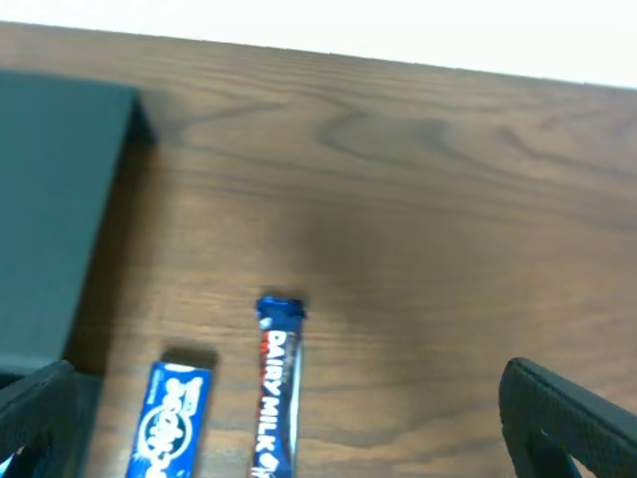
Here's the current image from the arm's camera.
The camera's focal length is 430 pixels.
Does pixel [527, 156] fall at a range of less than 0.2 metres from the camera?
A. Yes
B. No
B. No
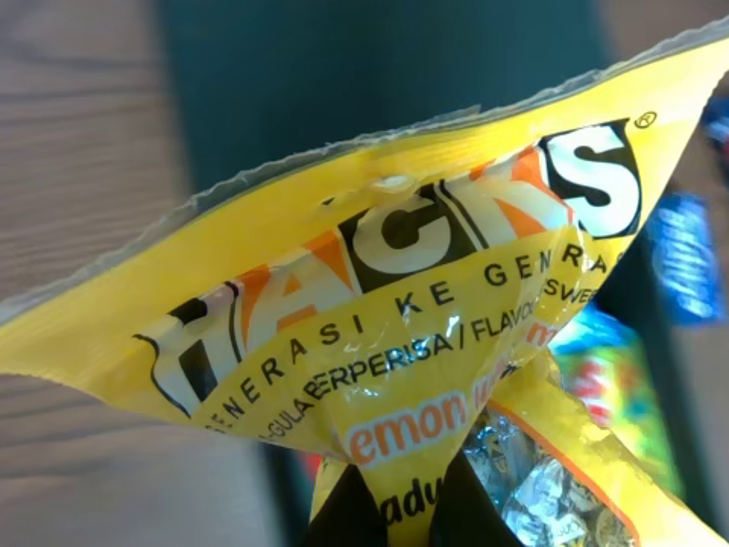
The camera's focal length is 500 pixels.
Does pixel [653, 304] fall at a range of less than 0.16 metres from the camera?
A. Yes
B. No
B. No
